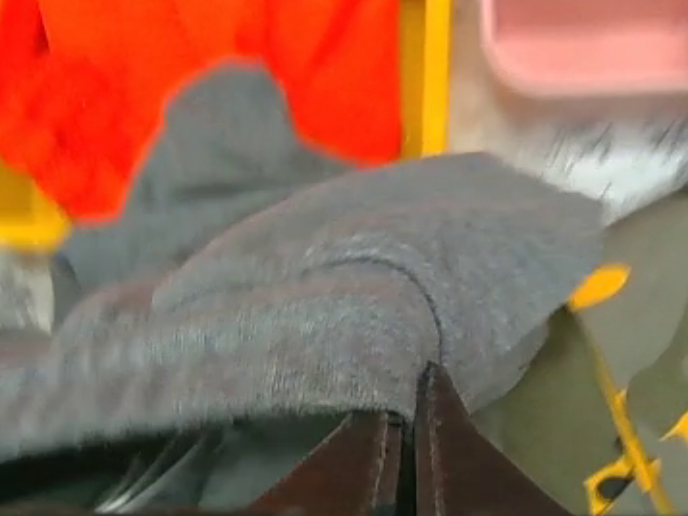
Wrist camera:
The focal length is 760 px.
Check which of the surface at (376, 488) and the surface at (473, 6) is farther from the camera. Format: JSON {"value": "surface at (473, 6)"}
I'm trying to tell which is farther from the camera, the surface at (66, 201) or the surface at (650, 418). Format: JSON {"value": "surface at (66, 201)"}
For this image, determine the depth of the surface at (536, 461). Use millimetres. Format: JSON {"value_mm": 346}
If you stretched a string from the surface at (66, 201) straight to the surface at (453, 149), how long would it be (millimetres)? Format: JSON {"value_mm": 207}
